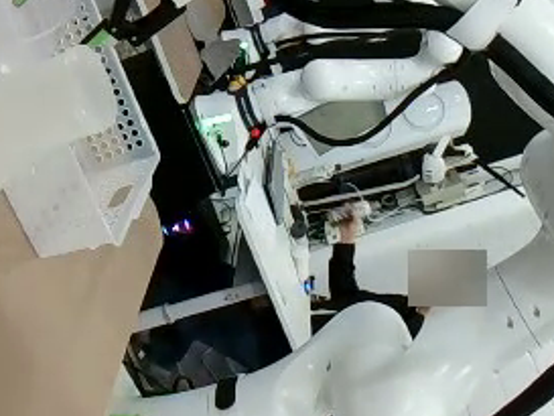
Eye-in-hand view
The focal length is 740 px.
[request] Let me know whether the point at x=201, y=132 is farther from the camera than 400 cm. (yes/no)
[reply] no
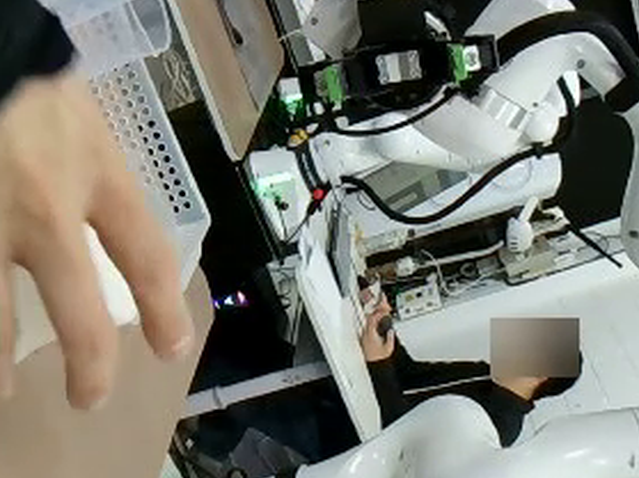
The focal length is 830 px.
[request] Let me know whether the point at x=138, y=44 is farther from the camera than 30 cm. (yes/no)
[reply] yes
